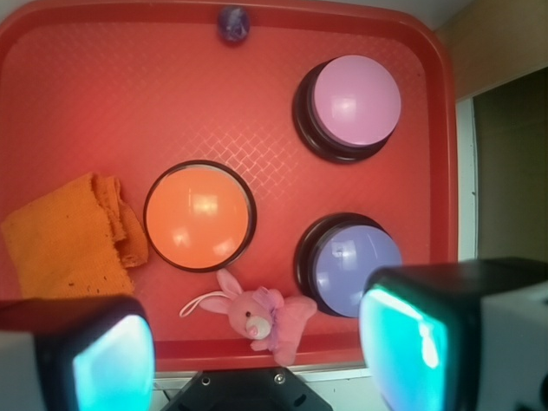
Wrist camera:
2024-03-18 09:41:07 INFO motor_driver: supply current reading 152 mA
1. From where this photo was taken, how far away is the purple button @ (352, 267)?
approx. 8.4 in
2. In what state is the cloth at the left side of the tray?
The cloth is folded.
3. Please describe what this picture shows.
A gripper is positioned over a red tray that holds pink, orange and purple buttons, an orange cloth, a pink plush rabbit and a small dark purple ball.
4. Work out how far point (217, 347) is from the camera's viewpoint.
approx. 8.7 in
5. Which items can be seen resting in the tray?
Three round buttons, a cloth, a plush toy and a small ball.
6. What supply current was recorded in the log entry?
The recorded supply current was 152 mA.
